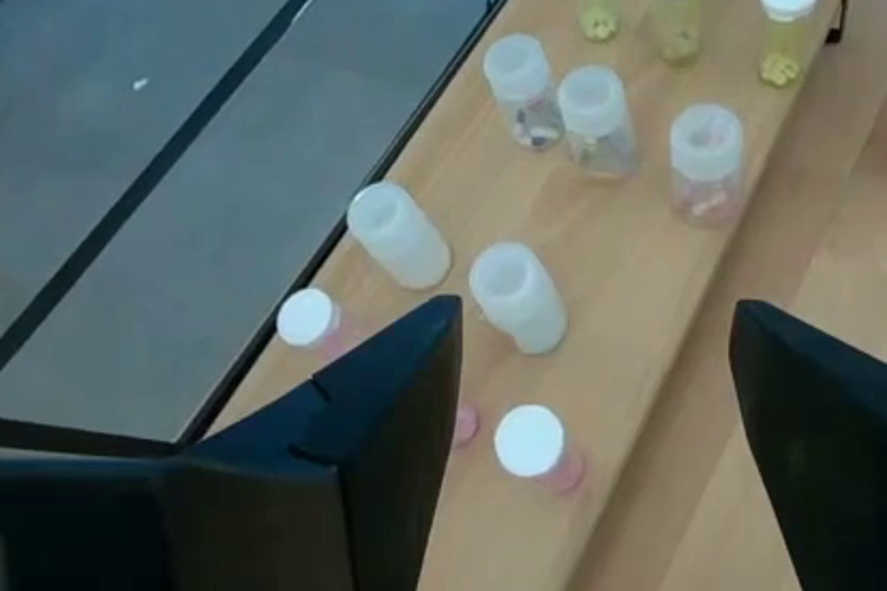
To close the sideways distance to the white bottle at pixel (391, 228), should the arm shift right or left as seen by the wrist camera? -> Left
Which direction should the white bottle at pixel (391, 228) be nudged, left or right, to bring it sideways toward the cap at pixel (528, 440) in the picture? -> Right
